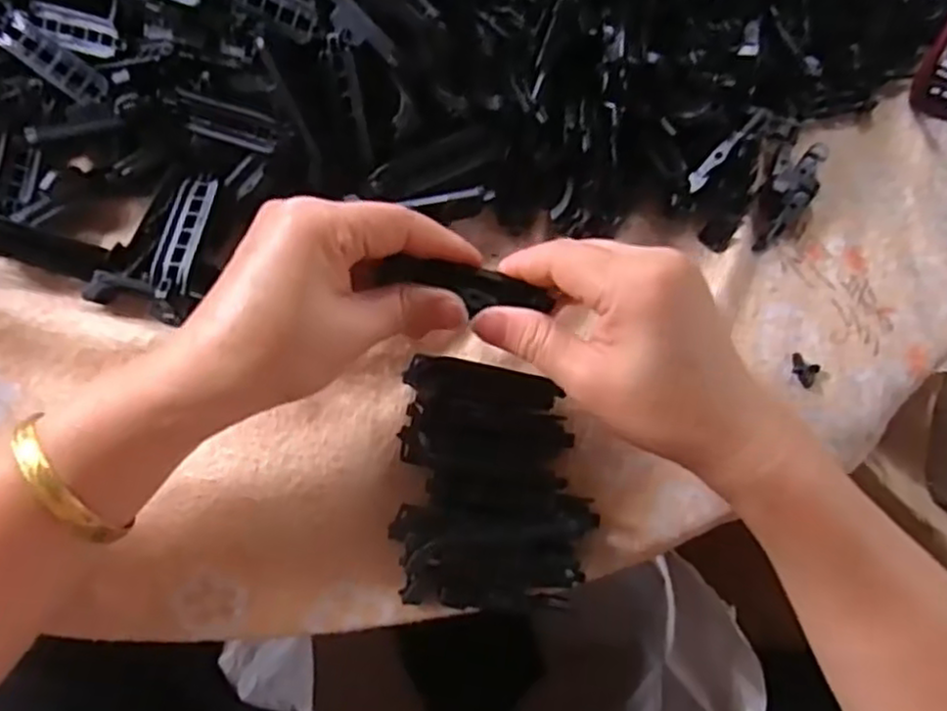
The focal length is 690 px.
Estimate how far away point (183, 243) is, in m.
0.326
